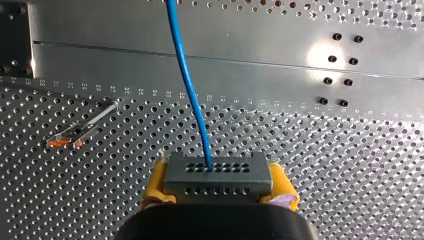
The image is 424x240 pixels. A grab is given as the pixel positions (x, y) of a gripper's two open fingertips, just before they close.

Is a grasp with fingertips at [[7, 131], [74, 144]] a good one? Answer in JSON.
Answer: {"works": false, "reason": "slips"}

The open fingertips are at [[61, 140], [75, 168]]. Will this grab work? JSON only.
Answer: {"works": false, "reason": "finger_hits_object"}

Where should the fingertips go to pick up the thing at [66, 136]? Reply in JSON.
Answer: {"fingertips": [[55, 121], [97, 144]]}

